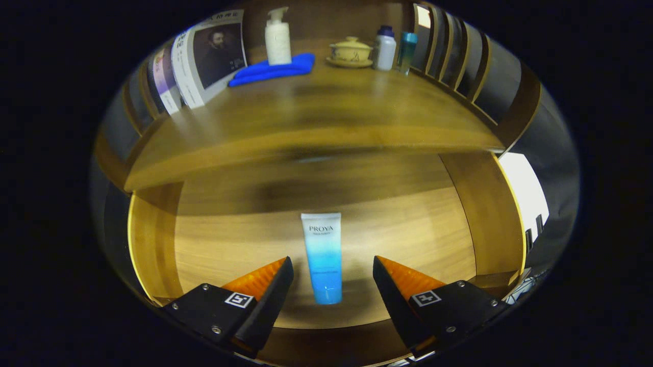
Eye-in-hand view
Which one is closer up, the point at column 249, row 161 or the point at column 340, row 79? The point at column 249, row 161 is the nearer one.
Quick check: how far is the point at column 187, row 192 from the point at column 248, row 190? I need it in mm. Close to 134 mm.
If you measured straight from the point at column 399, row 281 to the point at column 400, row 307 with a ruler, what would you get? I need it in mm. The distance is about 25 mm.
